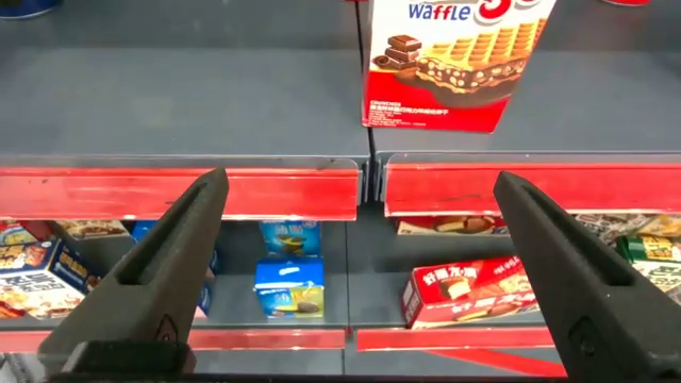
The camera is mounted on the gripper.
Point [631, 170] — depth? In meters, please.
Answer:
0.251
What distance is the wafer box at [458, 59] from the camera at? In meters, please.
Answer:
0.215
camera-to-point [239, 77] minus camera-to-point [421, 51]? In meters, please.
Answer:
0.094
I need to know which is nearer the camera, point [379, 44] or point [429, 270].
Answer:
point [379, 44]
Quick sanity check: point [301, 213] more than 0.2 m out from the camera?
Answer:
Yep
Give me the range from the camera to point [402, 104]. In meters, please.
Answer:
0.247
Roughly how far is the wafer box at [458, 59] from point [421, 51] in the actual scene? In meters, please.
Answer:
0.024
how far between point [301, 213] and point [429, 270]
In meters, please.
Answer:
0.355
